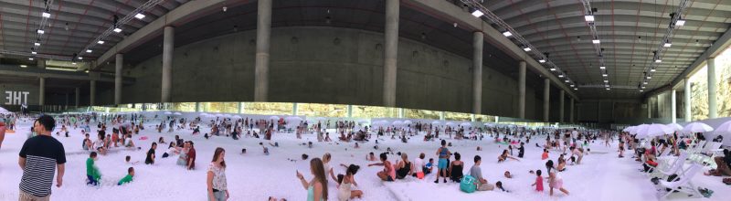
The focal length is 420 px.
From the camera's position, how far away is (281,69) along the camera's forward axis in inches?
1416

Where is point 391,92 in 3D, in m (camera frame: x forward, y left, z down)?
(27.02, -1.69, -0.51)

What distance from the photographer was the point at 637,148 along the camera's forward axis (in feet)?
66.2

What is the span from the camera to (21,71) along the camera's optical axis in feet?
171

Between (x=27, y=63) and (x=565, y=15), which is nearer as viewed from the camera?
(x=565, y=15)

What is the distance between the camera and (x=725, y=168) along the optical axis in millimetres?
11953

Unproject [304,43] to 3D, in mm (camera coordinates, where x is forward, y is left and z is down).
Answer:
(35656, 5215, -4901)

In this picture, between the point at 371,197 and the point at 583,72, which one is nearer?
the point at 371,197

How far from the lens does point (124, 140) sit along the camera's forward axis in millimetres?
15164

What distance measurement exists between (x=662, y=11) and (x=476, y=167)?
85.2ft

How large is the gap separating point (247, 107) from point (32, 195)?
69.3 feet

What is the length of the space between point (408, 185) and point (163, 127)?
52.6 ft

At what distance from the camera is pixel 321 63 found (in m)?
35.8

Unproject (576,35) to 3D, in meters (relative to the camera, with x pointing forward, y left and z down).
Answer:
(35.09, -17.79, -5.52)

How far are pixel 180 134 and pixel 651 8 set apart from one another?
99.2 feet

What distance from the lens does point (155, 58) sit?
48125mm

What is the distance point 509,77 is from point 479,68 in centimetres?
2482

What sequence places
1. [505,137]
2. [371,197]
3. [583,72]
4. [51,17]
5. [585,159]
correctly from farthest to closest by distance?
[583,72], [51,17], [505,137], [585,159], [371,197]

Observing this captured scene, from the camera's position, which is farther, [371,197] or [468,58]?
[468,58]

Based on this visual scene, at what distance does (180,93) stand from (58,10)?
13283mm

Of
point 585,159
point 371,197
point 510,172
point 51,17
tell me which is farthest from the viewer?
point 51,17

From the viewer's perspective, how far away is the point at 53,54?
160ft

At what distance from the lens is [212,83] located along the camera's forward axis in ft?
130
